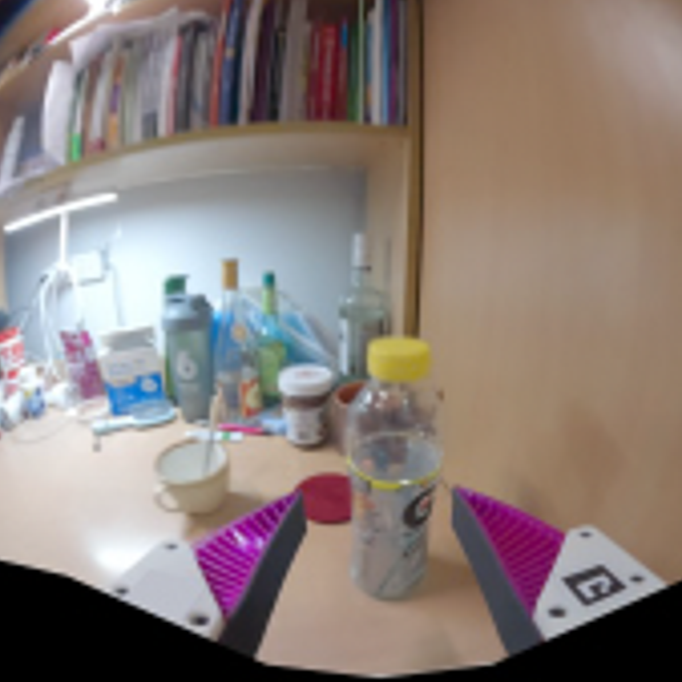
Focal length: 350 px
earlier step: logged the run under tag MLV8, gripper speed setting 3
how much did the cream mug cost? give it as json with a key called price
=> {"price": "can't tell from the photo"}
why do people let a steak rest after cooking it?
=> resting lets the juices settle so less runs out when you cut it.
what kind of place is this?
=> a cluttered desk with a bookshelf above
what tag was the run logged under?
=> MLV8
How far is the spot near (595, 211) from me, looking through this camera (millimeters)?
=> About 181 mm
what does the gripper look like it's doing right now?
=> reaching to grasp a bottle
